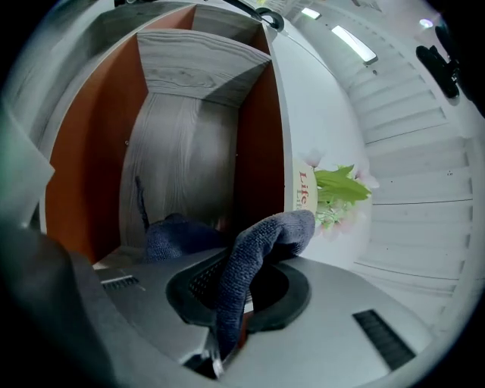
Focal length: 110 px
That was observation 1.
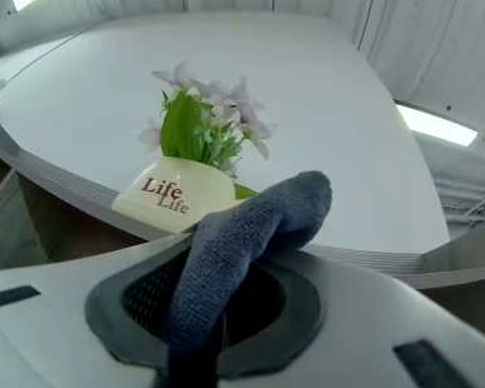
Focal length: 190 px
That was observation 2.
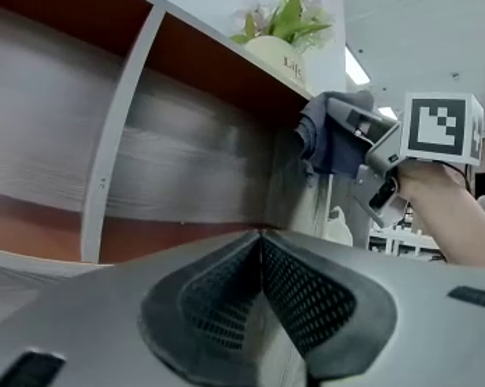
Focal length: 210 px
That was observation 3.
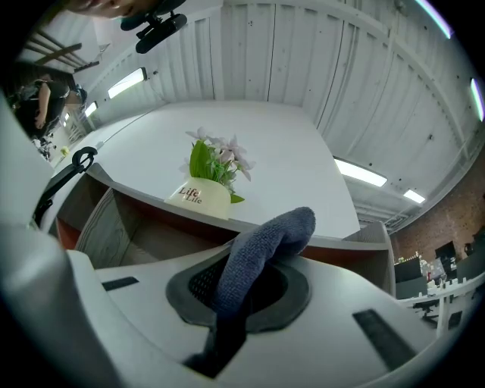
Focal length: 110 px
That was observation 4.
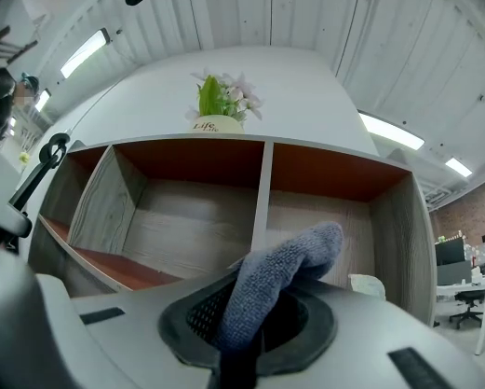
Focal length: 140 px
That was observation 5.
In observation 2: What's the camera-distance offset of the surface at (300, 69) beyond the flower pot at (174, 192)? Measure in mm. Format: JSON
{"answer_mm": 341}
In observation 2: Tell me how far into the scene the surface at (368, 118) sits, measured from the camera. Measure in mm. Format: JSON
{"answer_mm": 401}
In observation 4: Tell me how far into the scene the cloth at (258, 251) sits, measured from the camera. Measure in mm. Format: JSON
{"answer_mm": 65}
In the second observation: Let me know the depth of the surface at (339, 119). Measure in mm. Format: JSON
{"answer_mm": 392}
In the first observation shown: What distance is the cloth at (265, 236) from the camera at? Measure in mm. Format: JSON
{"answer_mm": 72}
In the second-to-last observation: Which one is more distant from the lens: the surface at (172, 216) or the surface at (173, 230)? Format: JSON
{"answer": "surface at (173, 230)"}
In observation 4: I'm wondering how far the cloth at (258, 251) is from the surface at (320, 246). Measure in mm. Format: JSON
{"answer_mm": 106}
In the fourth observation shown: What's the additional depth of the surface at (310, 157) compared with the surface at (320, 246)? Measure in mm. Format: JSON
{"answer_mm": 343}
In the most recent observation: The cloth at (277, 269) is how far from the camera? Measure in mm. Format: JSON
{"answer_mm": 60}
